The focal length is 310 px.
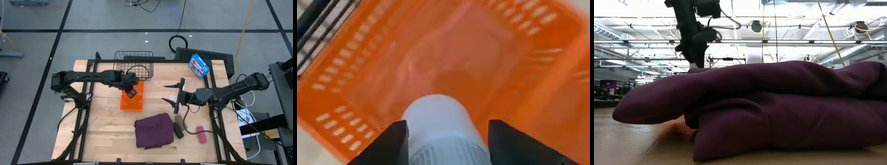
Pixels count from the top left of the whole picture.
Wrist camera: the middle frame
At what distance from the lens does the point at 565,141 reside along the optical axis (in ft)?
0.761

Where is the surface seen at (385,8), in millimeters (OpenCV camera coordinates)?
(-43, -55, 222)

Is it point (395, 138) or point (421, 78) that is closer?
point (395, 138)

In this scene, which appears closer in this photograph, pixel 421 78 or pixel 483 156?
pixel 483 156

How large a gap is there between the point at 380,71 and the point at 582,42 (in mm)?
141

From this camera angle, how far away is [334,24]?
23.2 centimetres

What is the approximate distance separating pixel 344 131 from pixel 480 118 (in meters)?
0.099

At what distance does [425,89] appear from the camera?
234 millimetres

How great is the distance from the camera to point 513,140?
3.45 inches

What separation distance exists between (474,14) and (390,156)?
177 millimetres

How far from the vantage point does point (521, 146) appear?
84mm

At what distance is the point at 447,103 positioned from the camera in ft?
0.426

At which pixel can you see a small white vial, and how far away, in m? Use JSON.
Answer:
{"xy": [442, 164], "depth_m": 0.092}

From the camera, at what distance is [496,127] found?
0.101 metres

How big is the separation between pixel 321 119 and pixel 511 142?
148mm

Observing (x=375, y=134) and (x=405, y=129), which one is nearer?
(x=405, y=129)

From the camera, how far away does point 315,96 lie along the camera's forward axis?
0.660 ft

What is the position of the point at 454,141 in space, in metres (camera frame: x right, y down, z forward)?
(0.003, 0.020, 0.102)
